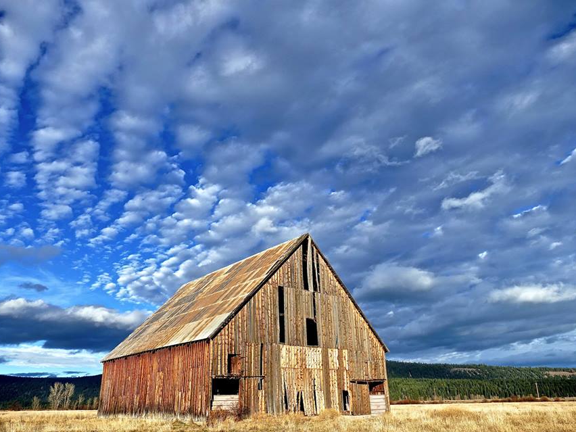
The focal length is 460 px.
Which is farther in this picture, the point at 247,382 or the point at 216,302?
the point at 216,302

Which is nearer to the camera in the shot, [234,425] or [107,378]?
[234,425]

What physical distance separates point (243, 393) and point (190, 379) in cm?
309

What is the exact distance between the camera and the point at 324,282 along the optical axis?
3162 centimetres

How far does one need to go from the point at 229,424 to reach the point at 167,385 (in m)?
6.73

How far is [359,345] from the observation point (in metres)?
31.9

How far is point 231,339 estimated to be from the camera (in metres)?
25.6

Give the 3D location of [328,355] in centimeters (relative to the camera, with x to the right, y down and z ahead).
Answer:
(258, 898, 2962)

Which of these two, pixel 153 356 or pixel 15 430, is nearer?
pixel 15 430

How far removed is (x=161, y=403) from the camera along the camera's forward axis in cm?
2779

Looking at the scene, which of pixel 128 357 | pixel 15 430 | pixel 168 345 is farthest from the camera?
pixel 128 357

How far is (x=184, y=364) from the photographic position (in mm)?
26346

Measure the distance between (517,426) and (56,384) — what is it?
77072mm

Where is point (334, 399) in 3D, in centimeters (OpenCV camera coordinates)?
(292, 1143, 2868)

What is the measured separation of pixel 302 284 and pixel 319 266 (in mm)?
2325

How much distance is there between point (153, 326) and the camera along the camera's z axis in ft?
122

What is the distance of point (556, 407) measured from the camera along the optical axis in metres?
38.0

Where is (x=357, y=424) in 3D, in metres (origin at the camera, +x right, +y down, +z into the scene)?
(3.41, 10.21, 22.56)

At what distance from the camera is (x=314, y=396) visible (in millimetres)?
27707

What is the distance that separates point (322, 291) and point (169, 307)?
1642 cm

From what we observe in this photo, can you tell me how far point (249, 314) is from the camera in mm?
26744

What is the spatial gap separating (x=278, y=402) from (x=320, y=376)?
367cm

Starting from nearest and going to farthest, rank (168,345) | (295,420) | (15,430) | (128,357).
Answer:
1. (15,430)
2. (295,420)
3. (168,345)
4. (128,357)
